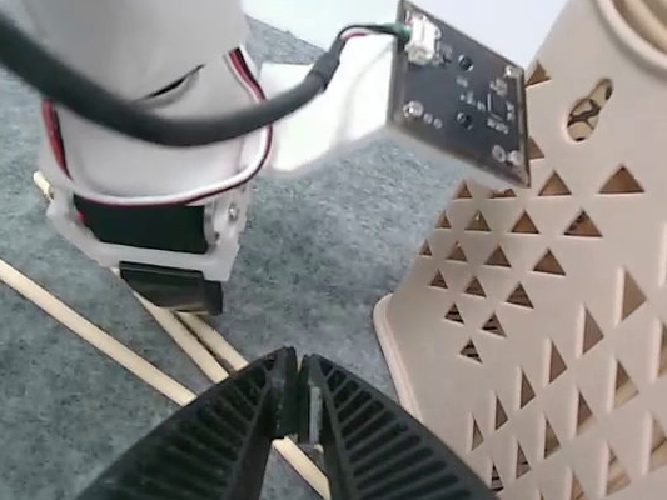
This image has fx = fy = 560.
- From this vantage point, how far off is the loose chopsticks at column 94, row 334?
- Approx. 8.2 inches
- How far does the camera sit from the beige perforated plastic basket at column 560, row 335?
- Approx. 6.2 inches
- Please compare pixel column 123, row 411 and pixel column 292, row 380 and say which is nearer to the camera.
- Pixel column 292, row 380
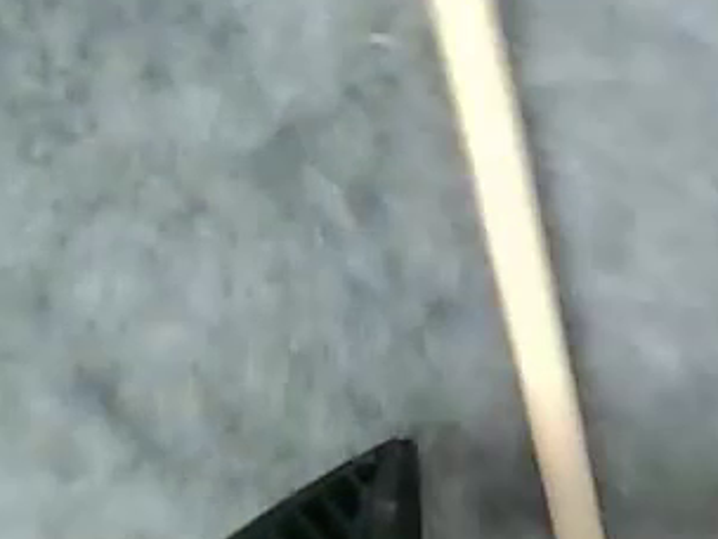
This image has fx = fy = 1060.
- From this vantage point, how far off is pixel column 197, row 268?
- Approx. 4.7 inches
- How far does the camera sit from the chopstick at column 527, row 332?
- Approx. 4.6 inches
